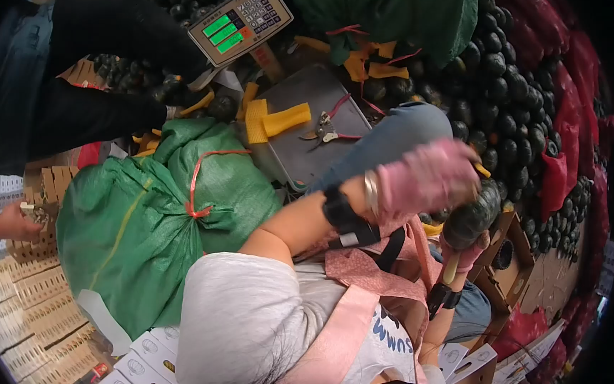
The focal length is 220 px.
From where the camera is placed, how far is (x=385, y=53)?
51.8 centimetres

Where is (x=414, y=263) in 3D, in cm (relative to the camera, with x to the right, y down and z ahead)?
(22.1, 14.4, 38.9)

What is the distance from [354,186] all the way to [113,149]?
33.80 inches

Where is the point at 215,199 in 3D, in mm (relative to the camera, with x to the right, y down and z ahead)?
(-224, 19, 507)

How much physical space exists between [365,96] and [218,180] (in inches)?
20.65

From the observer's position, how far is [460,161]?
0.202 metres

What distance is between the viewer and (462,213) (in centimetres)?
23.1

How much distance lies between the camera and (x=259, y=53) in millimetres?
532

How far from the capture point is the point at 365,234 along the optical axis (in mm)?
271

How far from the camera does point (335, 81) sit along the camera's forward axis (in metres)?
0.619

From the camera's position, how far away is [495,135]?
554mm

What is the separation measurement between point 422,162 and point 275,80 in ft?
2.016

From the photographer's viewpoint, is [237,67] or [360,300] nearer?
[360,300]

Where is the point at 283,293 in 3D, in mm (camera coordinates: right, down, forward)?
(-19, 89, 175)

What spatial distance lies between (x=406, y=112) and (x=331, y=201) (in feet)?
0.610

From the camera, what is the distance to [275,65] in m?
0.615

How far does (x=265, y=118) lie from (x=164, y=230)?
1.363 ft

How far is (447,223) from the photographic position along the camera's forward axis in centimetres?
25.7

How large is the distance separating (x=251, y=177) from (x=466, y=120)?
0.753 metres
